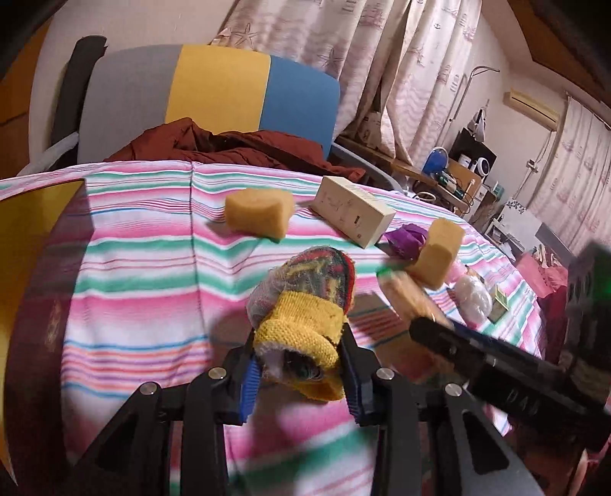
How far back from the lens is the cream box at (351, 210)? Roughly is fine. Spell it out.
twenty-eight centimetres
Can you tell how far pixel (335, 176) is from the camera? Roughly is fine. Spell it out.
fifty-four centimetres
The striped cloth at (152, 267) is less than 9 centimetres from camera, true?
no
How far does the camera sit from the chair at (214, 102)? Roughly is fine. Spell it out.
sixty-eight centimetres
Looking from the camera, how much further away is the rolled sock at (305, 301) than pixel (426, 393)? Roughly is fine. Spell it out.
three centimetres
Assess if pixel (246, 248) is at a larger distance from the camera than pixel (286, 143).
no
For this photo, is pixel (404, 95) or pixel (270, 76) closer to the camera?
pixel (270, 76)
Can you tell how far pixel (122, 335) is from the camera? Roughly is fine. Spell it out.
eleven centimetres
